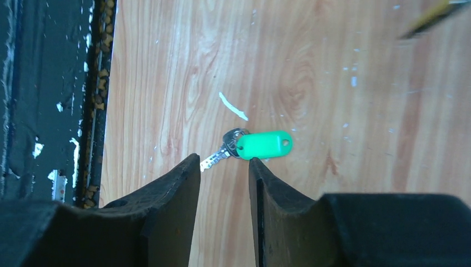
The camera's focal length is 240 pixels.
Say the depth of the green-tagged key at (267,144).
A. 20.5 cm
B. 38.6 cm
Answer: A
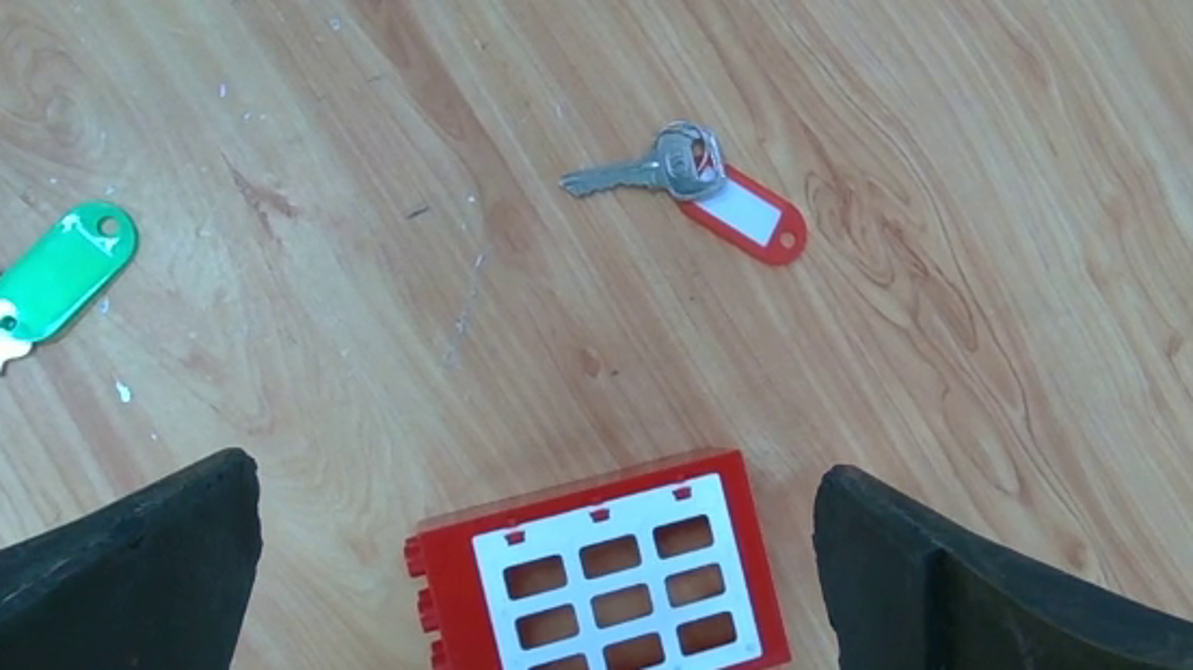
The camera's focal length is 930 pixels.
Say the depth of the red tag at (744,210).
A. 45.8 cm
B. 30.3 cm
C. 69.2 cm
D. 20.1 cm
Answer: B
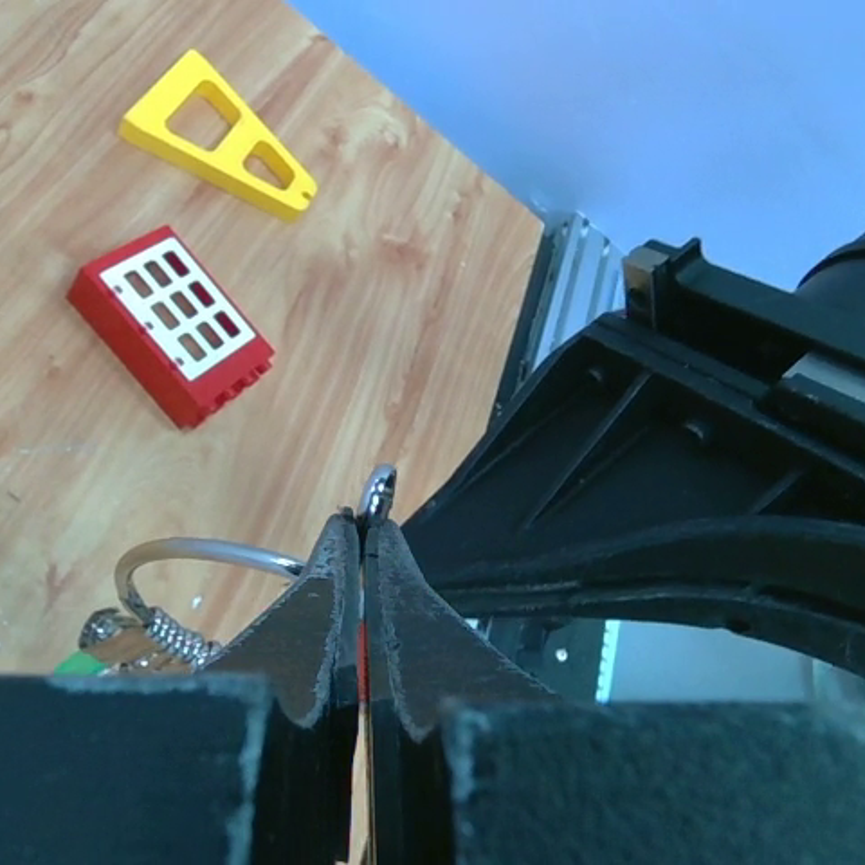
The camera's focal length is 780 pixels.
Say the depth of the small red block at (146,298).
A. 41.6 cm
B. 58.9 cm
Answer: A
